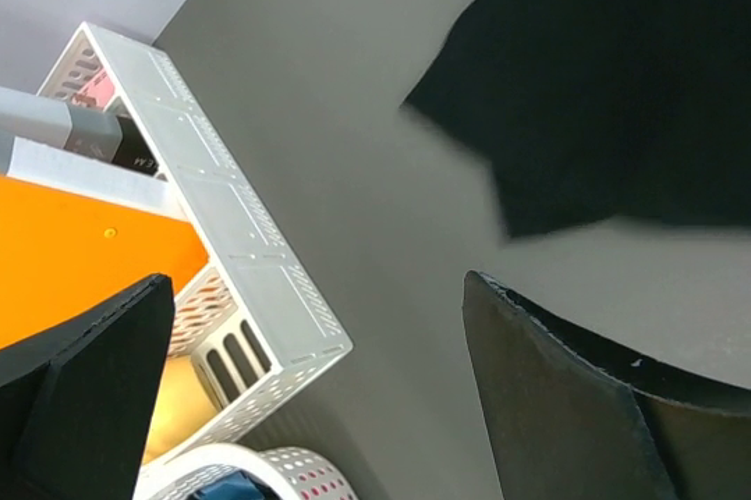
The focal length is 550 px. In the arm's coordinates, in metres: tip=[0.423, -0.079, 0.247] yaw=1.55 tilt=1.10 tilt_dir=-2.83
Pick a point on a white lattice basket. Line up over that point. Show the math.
White lattice basket: pixel (310, 486)
Going straight down, the gripper lands at: (518, 288)
Error right in the picture ≈ -0.119 m
Error up in the picture ≈ -0.123 m
Picture right, in the arm's axes = (cos(yaw), sin(yaw)) = (cos(1.55), sin(1.55)) = (0.021, 1.000)
Picture up, in the arm's axes = (-sin(yaw), cos(yaw)) = (-1.000, 0.021)
Move = error right · picture right + error up · picture up = -0.119 · (0.021, 1.000) + (-0.123) · (-1.000, 0.021) = (0.121, -0.122) m
Target = tip + move = (0.423, -0.079) + (0.121, -0.122) = (0.544, -0.201) m
Length of the move = √(0.121² + (-0.122)²) = 0.172 m
Lined up already (within 0.02 m)? 0.172 ≥ 0.02, so no
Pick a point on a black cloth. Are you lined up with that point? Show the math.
Black cloth: pixel (594, 73)
Going straight down, the gripper lands at: (518, 288)
Error right in the picture ≈ 0.051 m
Error up in the picture ≈ 0.124 m
Picture right, in the arm's axes = (cos(yaw), sin(yaw)) = (cos(1.55), sin(1.55)) = (0.021, 1.000)
Picture up, in the arm's axes = (-sin(yaw), cos(yaw)) = (-1.000, 0.021)
Move = error right · picture right + error up · picture up = 0.051 · (0.021, 1.000) + 0.124 · (-1.000, 0.021) = (-0.123, 0.054) m
Target = tip + move = (0.423, -0.079) + (-0.123, 0.054) = (0.300, -0.025) m
Length of the move = √((-0.123)² + 0.054²) = 0.134 m
Lined up (within 0.02 m)? 0.134 ≥ 0.02, so no
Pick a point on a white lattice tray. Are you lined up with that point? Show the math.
White lattice tray: pixel (257, 327)
Going straight down, the gripper lands at: (518, 288)
Error right in the picture ≈ -0.131 m
Error up in the picture ≈ -0.023 m
Picture right, in the arm's axes = (cos(yaw), sin(yaw)) = (cos(1.55), sin(1.55)) = (0.021, 1.000)
Picture up, in the arm's axes = (-sin(yaw), cos(yaw)) = (-1.000, 0.021)
Move = error right · picture right + error up · picture up = -0.131 · (0.021, 1.000) + (-0.023) · (-1.000, 0.021) = (0.020, -0.131) m
Target = tip + move = (0.423, -0.079) + (0.020, -0.131) = (0.443, -0.210) m
Length of the move = √(0.020² + (-0.131)²) = 0.133 m
Lined up (within 0.02 m)? 0.133 ≥ 0.02, so no
